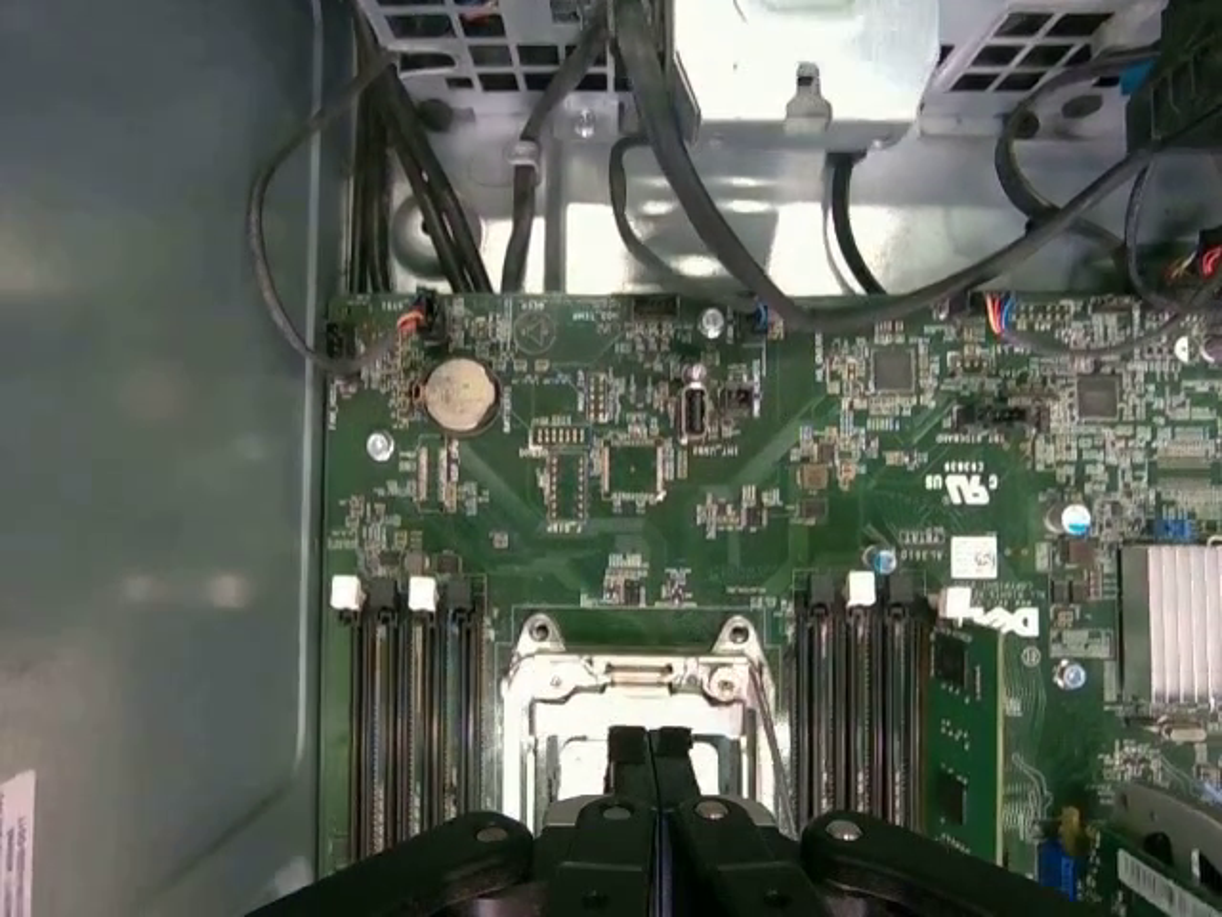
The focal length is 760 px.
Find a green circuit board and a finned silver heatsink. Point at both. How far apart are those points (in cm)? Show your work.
Green circuit board: at (634, 467), depth ≈ 21.5 cm
Finned silver heatsink: at (1173, 583), depth ≈ 20.2 cm
Difference in the image plane ≈ 14.9 cm
Depth difference = 21.5 - 20.2 = 1.3 cm
Straight-line distance = √(difference in the image plane² + depth difference²) = √(14.9² + 1.3²) = 15.0 cm
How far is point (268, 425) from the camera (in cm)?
18.9
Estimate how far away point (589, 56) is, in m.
0.200
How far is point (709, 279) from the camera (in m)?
0.227
